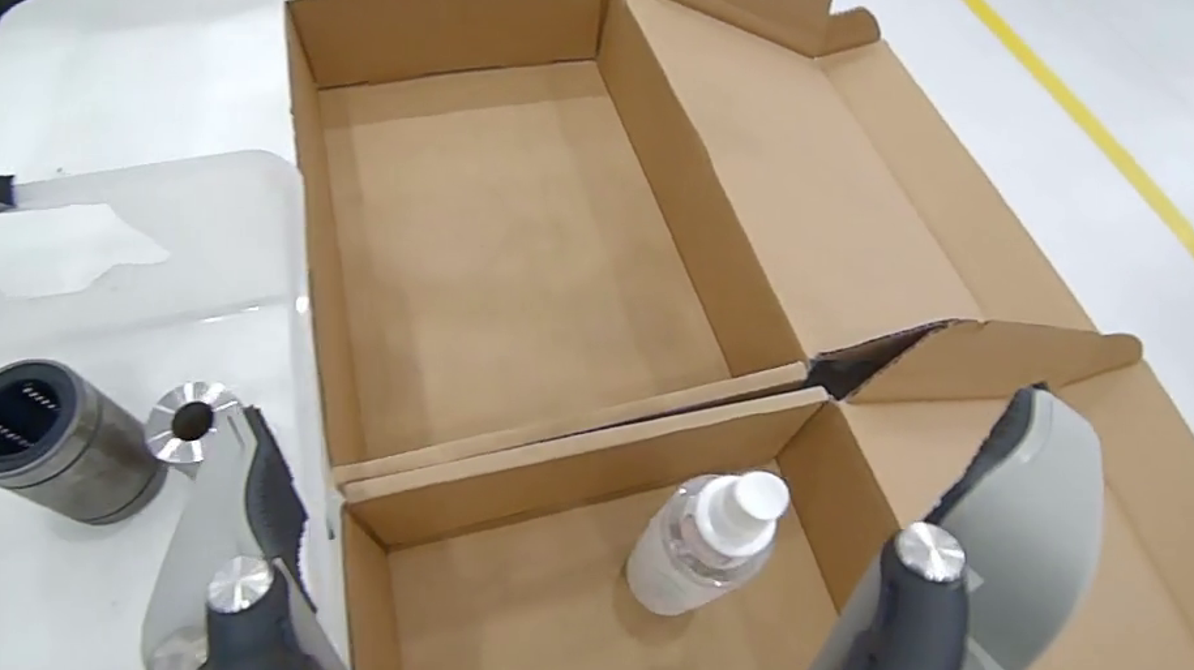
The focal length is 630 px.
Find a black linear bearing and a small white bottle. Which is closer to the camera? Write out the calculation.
Black linear bearing: at (51, 445), depth ≈ 23.4 cm
Small white bottle: at (700, 548), depth ≈ 20.5 cm
Comparison: 20.5 < 23.4
Closer to the camera: small white bottle
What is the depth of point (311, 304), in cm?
25.3
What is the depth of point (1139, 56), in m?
1.876
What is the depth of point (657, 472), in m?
0.304
